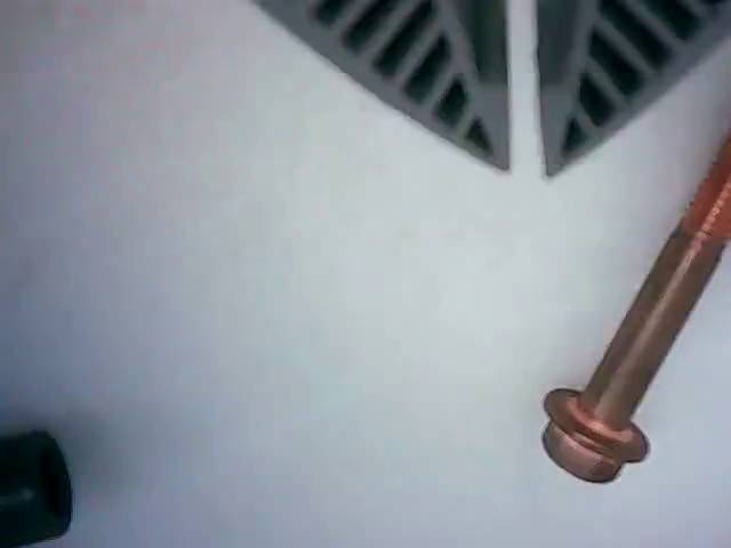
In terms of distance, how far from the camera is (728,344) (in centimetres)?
17.9

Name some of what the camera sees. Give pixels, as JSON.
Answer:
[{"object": "black sleeve", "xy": [27, 485]}]
